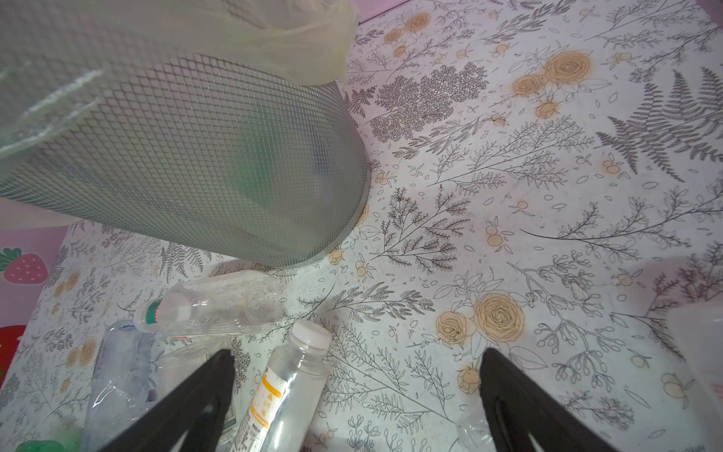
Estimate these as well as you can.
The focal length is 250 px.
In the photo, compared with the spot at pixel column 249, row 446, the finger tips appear higher.
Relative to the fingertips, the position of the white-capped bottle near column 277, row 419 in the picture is lower.
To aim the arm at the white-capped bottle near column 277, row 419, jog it 7 cm left and 15 cm down.
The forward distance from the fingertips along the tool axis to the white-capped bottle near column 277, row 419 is 6 cm.
